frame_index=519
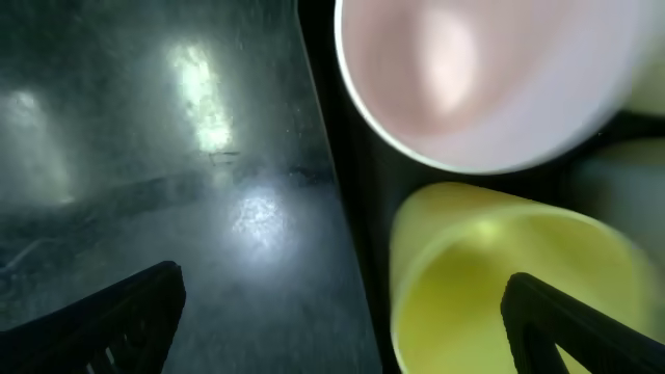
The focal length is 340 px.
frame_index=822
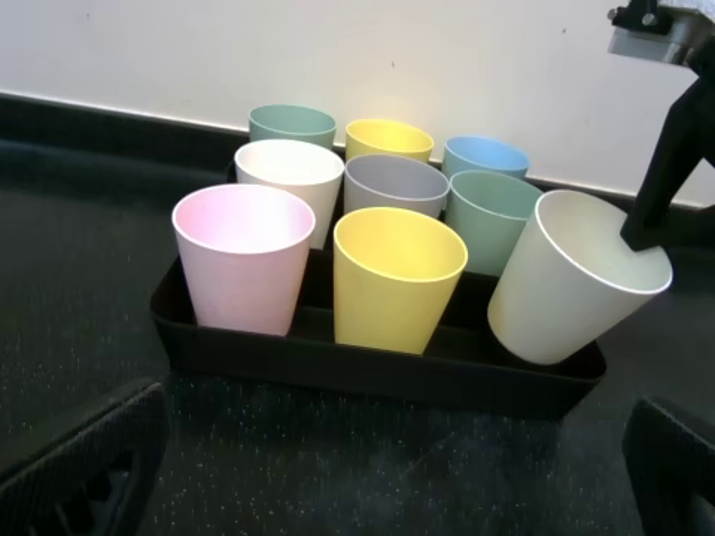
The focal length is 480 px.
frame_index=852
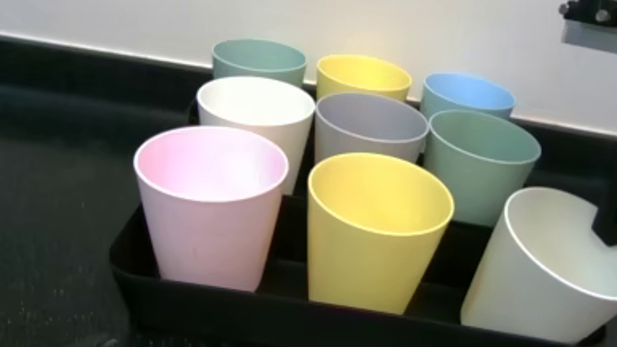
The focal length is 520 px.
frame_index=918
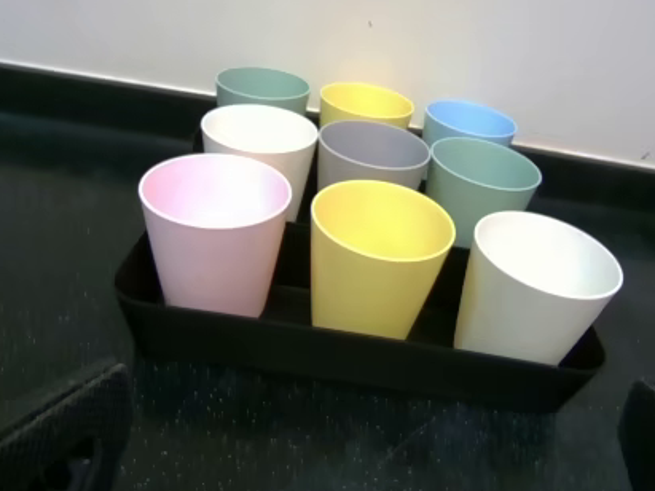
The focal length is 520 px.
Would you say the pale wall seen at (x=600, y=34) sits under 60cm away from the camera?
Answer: Yes.
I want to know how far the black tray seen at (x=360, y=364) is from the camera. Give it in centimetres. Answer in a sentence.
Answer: The camera sees the black tray seen at (x=360, y=364) at a depth of 28.3cm.
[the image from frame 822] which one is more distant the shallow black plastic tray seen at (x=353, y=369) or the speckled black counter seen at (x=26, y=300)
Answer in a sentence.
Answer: When the shallow black plastic tray seen at (x=353, y=369) and the speckled black counter seen at (x=26, y=300) are compared by camera distance, the farther is the speckled black counter.
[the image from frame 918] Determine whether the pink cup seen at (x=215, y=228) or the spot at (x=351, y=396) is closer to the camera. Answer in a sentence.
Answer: Looking at the pink cup seen at (x=215, y=228) and the spot at (x=351, y=396), the camera sits closer to the pink cup seen at (x=215, y=228).
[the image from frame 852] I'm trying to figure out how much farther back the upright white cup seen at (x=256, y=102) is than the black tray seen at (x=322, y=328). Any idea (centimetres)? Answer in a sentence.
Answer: The depth gap between the black tray seen at (x=322, y=328) and the farther upright white cup seen at (x=256, y=102) is 11.2cm.
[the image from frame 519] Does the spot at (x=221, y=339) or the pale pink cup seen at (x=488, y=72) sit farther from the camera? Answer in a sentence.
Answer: As for the spot at (x=221, y=339) and the pale pink cup seen at (x=488, y=72), the farther away is the spot at (x=221, y=339).
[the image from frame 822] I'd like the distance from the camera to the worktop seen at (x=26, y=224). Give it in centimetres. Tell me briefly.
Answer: The worktop seen at (x=26, y=224) is at a depth of 39.6cm.
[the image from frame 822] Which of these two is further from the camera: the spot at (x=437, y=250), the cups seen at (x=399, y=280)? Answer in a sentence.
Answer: Ranking the spot at (x=437, y=250) and the cups seen at (x=399, y=280) by depth, the farther comes out as the spot at (x=437, y=250).
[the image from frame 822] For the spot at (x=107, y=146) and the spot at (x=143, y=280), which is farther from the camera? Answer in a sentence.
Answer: When the spot at (x=107, y=146) and the spot at (x=143, y=280) are compared by camera distance, the farther is the spot at (x=107, y=146).
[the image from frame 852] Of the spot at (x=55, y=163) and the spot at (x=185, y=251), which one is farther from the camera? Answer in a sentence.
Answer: Seen from the camera, of the spot at (x=185, y=251) and the spot at (x=55, y=163) the further one is the spot at (x=55, y=163).
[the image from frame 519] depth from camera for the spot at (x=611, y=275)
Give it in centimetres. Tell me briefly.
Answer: The spot at (x=611, y=275) appears at a camera distance of 11.8cm.
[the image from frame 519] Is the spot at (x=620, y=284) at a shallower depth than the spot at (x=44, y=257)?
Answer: Yes.
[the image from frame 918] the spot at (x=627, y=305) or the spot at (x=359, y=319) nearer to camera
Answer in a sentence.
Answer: In the depth comparison of the spot at (x=627, y=305) and the spot at (x=359, y=319), the closer one is the spot at (x=359, y=319).
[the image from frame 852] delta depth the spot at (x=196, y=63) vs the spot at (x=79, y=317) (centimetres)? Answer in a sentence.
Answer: The distance from the camera to the spot at (x=196, y=63) exceeds that to the spot at (x=79, y=317) by 23.9cm.
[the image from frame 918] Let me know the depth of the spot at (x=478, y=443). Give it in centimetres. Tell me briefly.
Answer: The camera is separated from the spot at (x=478, y=443) by 27.3cm.
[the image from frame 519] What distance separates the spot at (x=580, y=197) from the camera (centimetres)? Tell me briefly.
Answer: Measured from the camera, the spot at (x=580, y=197) is 16.6cm away.
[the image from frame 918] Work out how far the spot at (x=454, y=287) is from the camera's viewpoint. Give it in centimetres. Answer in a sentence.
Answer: Judging by eye, the spot at (x=454, y=287) is 34.9cm from the camera.
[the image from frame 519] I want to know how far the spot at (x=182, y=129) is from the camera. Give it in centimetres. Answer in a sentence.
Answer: The camera sees the spot at (x=182, y=129) at a depth of 18.3cm.
